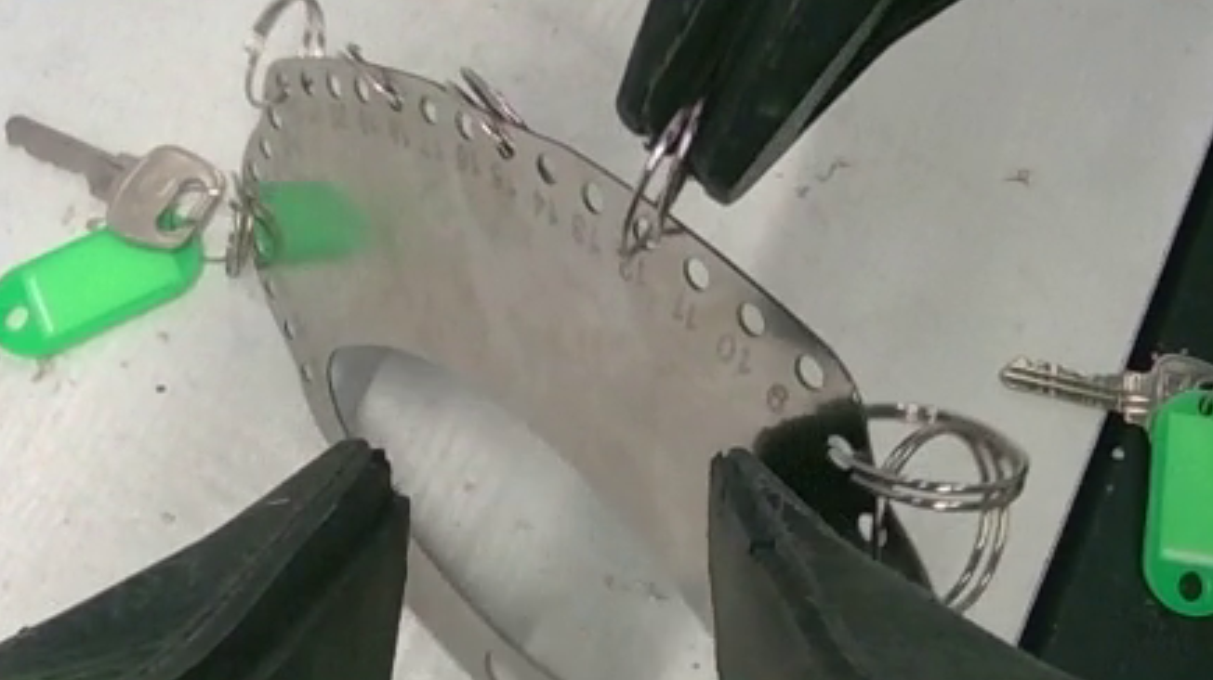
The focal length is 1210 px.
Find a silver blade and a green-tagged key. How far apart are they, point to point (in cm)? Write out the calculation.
Silver blade: pixel (32, 135), depth ≈ 27.6 cm
Green-tagged key: pixel (1197, 516), depth ≈ 25.9 cm
Offset in the image plane ≈ 27.3 cm
Depth offset = 27.6 - 25.9 = 1.7 cm
Distance = √(offset in the image plane² + depth offset²) = √(27.3² + 1.7²) = 27.4 cm
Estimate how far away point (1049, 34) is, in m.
0.290
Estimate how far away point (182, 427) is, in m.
0.261
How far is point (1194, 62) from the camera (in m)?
0.290
